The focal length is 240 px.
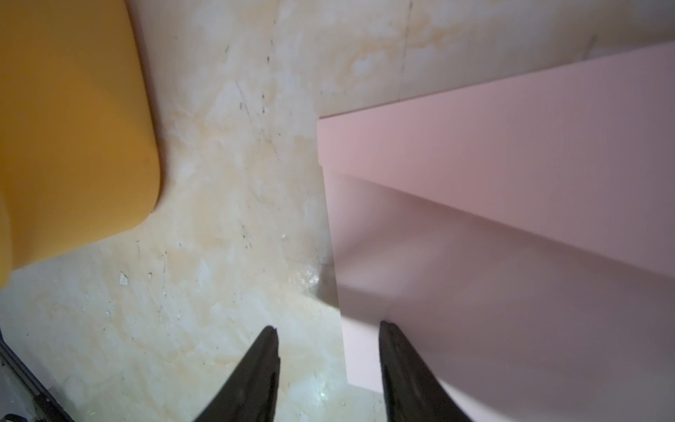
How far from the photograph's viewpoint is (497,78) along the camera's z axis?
69 millimetres

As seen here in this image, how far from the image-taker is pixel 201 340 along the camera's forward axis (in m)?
0.16

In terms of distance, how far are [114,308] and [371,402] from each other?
0.744 ft

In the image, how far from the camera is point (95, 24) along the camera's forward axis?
3.91 inches

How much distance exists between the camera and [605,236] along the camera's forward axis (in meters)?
0.07

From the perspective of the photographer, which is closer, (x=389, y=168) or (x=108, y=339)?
(x=389, y=168)

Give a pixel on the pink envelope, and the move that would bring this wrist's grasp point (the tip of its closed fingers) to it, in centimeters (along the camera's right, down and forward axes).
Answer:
[510,219], offset (5.6, -4.6, -2.2)

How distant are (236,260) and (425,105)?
0.372ft

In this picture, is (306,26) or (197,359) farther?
(197,359)

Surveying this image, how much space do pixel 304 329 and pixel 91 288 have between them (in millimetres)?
230

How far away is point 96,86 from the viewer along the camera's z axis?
0.10 metres

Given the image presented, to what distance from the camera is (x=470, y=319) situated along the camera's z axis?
83mm

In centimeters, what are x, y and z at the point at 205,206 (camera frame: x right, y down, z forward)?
(-6.8, 0.2, 13.1)

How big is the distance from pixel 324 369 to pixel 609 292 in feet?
0.36

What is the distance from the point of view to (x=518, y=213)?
0.07 m

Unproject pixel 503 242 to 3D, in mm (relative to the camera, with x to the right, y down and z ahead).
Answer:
(55, 12, 75)

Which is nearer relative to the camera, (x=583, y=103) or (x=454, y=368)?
(x=583, y=103)

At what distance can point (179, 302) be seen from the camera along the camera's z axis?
0.523ft
